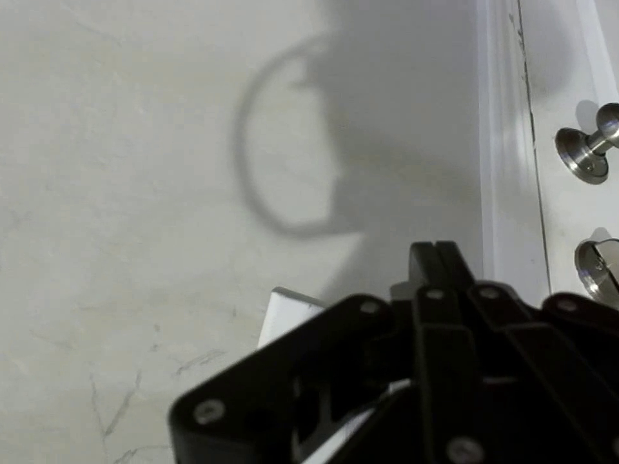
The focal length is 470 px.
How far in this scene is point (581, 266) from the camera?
39.7 centimetres

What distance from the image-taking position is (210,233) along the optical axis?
27.7cm

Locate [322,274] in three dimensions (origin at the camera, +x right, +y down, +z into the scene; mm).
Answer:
(8, 26, 291)

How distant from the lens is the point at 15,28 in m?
0.29

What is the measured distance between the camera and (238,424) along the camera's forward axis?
8.5 centimetres

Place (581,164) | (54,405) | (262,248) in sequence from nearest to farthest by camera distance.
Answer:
1. (54,405)
2. (262,248)
3. (581,164)

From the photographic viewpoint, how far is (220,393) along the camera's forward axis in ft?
0.30

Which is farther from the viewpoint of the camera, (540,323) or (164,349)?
(164,349)

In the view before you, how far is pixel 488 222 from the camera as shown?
0.36m

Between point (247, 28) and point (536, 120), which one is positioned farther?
point (536, 120)

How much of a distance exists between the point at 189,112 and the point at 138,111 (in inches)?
1.18

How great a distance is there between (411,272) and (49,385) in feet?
0.56

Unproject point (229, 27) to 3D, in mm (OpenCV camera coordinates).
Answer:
(-59, -153, 360)

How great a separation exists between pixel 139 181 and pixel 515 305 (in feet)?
0.72

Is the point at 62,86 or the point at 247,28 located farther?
the point at 247,28

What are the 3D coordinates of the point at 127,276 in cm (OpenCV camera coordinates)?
(-9.2, 2.3, 25.0)

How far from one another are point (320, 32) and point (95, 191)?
0.765 ft

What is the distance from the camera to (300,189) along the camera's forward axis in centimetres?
31.4

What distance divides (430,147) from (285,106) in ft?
0.41

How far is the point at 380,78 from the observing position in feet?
1.31

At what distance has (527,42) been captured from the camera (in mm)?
553

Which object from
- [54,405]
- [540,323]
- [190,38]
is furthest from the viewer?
[190,38]

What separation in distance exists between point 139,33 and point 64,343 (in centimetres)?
20.8
